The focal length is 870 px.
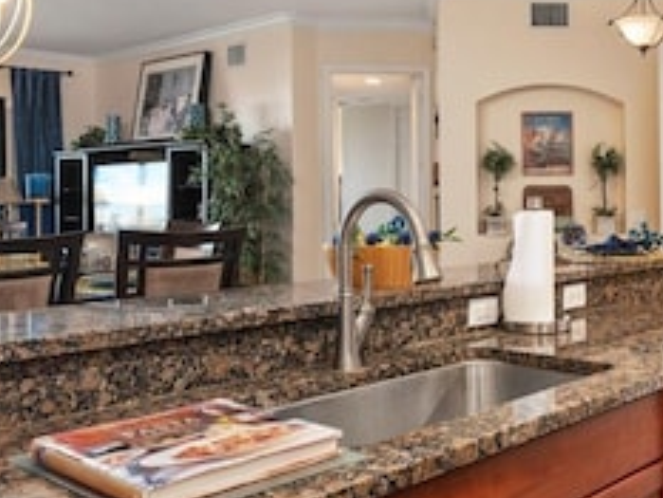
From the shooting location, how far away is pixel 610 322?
2.48m

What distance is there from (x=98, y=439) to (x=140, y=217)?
6893 millimetres

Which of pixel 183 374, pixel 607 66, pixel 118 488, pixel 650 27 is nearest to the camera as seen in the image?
pixel 118 488

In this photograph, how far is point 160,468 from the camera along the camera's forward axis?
115 centimetres

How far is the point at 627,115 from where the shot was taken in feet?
18.4

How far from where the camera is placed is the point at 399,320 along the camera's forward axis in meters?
2.12

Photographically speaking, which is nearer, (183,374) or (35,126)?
(183,374)

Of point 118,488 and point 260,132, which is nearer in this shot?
point 118,488

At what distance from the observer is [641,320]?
2.56m

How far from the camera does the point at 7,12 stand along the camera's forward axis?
698 cm

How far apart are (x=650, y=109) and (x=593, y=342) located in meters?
3.95

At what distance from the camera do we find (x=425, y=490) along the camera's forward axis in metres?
1.27

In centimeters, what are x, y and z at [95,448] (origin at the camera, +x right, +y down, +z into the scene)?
(-30, 27, 128)

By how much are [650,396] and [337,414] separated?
2.09 ft

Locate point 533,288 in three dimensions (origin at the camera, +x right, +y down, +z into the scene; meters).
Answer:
(0.54, 0.10, 2.24)

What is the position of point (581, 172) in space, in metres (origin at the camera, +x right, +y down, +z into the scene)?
(1.72, -0.52, 5.69)

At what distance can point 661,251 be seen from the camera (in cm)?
318

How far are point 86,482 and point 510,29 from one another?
196 inches

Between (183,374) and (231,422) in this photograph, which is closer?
(231,422)

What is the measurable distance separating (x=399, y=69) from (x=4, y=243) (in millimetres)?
4415

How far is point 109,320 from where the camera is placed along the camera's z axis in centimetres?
173

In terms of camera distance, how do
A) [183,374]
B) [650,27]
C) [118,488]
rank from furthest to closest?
1. [650,27]
2. [183,374]
3. [118,488]

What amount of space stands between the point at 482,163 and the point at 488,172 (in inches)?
2.8
